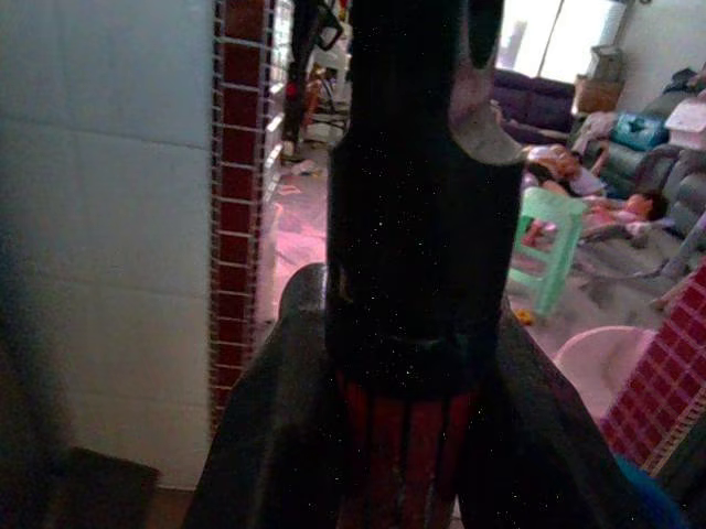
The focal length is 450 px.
Operator: Of the spot at (236, 241) and the spot at (115, 467), which is a longer way from the camera?
Robot: The spot at (115, 467)
Operator: Please tell me the depth of the spot at (106, 190) as seen from the camera.
Robot: Around 64 cm
Operator: Distance from camera: which is greater, the spot at (140, 291) or the spot at (119, 138)?
Robot: The spot at (140, 291)
Operator: Using depth, how far is the spot at (236, 241) from the spot at (119, 138)?
Robot: Around 21 cm
Operator: quick q: the spot at (67, 160) under 100 cm from the cam? (Y/N)
Robot: Y
Operator: What's the camera depth reading for the spot at (56, 120)?
Robot: Around 59 cm
Operator: Find the distance between the spot at (106, 190) and the spot at (67, 160).
Robot: Around 6 cm
